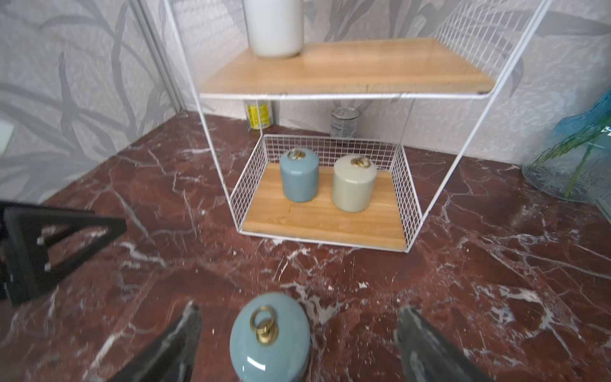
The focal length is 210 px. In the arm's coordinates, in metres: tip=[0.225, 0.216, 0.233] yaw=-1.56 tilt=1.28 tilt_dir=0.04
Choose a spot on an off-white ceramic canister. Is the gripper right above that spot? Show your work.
Off-white ceramic canister: pixel (274, 17)
Spot straight below the gripper: below the image
Error right in the image ≈ -0.028 m
Error up in the image ≈ 0.289 m
Image right, in the arm's axes = (cos(yaw), sin(yaw)) = (cos(-1.56), sin(-1.56)) = (0.011, -1.000)
Image up, in the arm's axes = (-sin(yaw), cos(yaw)) = (1.000, 0.011)
Move = error right · image right + error up · image up = -0.028 · (0.011, -1.000) + 0.289 · (1.000, 0.011) = (0.289, 0.031) m
New position = tip + move = (0.225, 0.216) + (0.289, 0.031) = (0.514, 0.247) m
Length of the move = √(0.289² + 0.031²) = 0.291 m
Lined up (within 0.02 m)? 0.291 ≥ 0.02, so no
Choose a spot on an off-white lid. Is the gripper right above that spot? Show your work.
Off-white lid: pixel (355, 169)
Spot straight below the gripper: below the image
Error right in the image ≈ 0.083 m
Error up in the image ≈ 0.256 m
Image right, in the arm's axes = (cos(yaw), sin(yaw)) = (cos(-1.56), sin(-1.56)) = (0.011, -1.000)
Image up, in the arm's axes = (-sin(yaw), cos(yaw)) = (1.000, 0.011)
Move = error right · image right + error up · image up = 0.083 · (0.011, -1.000) + 0.256 · (1.000, 0.011) = (0.257, -0.080) m
New position = tip + move = (0.225, 0.216) + (0.257, -0.080) = (0.482, 0.136) m
Length of the move = √(0.257² + (-0.080)²) = 0.269 m
Lined up (within 0.02 m)? 0.269 ≥ 0.02, so no
